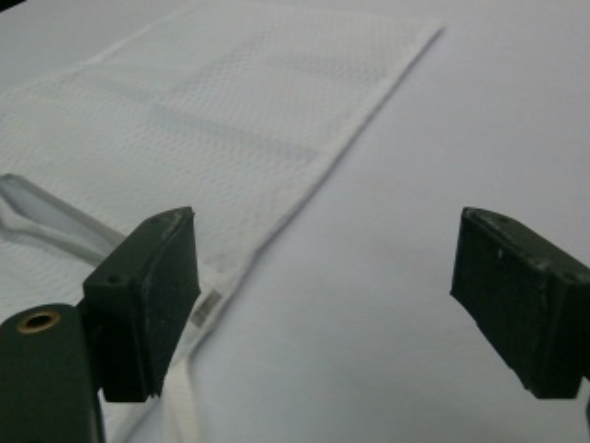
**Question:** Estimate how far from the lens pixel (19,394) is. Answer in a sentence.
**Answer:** In this image, the depth of pixel (19,394) is roughly 5.2 centimetres.

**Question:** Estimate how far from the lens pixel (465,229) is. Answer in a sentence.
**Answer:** In this image, the depth of pixel (465,229) is roughly 9.3 centimetres.

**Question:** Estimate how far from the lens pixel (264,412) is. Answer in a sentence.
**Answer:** In this image, the depth of pixel (264,412) is roughly 13.9 centimetres.

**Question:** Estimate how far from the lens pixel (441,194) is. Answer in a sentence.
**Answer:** In this image, the depth of pixel (441,194) is roughly 19.5 centimetres.

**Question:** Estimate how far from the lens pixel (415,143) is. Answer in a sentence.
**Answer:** In this image, the depth of pixel (415,143) is roughly 22.5 centimetres.

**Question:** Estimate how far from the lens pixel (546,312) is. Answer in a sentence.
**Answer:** In this image, the depth of pixel (546,312) is roughly 6.9 centimetres.

